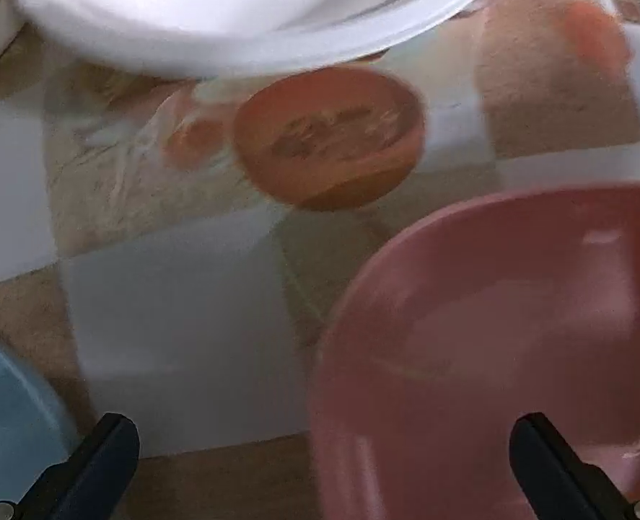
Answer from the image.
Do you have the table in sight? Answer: Yes
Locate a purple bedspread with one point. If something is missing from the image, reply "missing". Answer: missing
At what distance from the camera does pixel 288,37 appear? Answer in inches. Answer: The depth is 4.6 in.
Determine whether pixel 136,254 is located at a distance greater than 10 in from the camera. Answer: No
